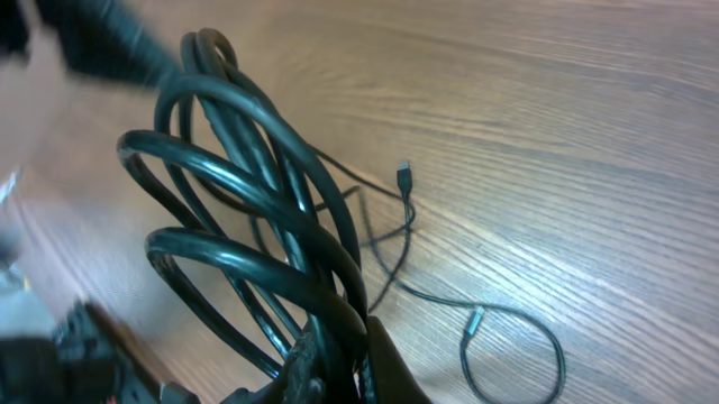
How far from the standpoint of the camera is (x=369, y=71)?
0.52 m

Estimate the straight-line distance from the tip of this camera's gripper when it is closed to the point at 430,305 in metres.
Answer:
0.30

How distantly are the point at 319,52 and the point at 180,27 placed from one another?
36.8cm

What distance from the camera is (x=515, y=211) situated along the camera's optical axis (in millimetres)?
380

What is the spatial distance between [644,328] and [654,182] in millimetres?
136

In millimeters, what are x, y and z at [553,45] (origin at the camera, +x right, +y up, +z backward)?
(231, 182, -425)

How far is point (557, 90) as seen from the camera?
405 mm

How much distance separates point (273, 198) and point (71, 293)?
70.4cm

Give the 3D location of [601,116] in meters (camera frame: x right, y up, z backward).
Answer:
(0.257, 0.088, -0.380)

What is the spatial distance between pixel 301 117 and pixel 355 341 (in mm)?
487

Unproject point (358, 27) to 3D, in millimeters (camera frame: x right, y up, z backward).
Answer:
(4, 262, -550)

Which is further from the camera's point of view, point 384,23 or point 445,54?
point 384,23

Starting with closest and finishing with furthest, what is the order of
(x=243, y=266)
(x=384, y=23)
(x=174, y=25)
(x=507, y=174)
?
(x=243, y=266)
(x=507, y=174)
(x=384, y=23)
(x=174, y=25)

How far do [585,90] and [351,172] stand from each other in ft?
0.92

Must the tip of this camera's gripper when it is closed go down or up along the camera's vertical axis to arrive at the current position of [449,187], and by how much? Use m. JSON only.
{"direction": "up", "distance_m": 0.049}

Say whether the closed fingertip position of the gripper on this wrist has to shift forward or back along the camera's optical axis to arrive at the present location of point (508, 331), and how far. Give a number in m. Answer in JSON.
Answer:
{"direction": "forward", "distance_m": 0.252}

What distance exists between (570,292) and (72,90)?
988mm

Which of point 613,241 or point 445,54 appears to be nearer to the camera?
point 613,241

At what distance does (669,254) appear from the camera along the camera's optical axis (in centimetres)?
32.1

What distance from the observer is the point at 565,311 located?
1.099 ft

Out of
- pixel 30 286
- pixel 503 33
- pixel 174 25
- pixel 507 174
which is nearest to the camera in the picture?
pixel 507 174

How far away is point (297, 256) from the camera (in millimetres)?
77

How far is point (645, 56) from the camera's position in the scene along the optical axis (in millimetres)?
383

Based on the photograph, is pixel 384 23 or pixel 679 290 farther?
pixel 384 23

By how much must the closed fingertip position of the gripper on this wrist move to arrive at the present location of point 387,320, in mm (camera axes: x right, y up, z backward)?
(33, -94, -297)

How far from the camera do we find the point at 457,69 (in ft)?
1.52

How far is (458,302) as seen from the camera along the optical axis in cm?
37.1
